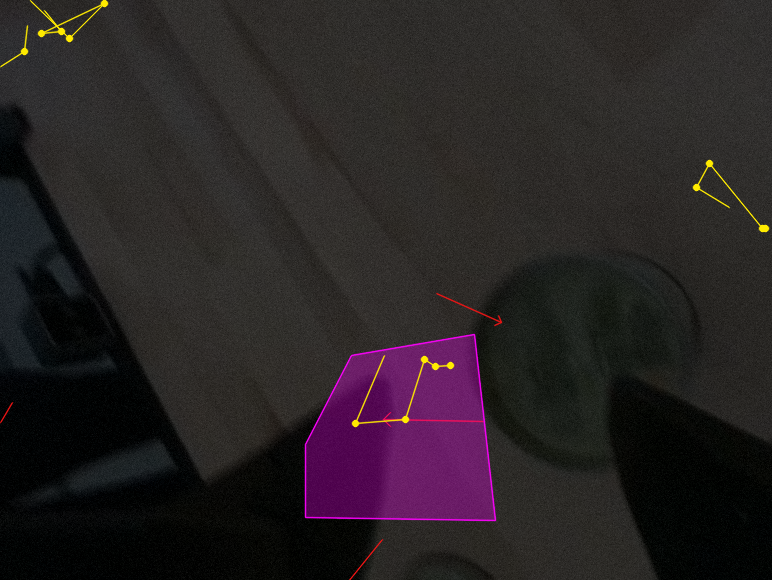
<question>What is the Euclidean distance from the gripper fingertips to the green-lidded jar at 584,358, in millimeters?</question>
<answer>112 millimetres.</answer>
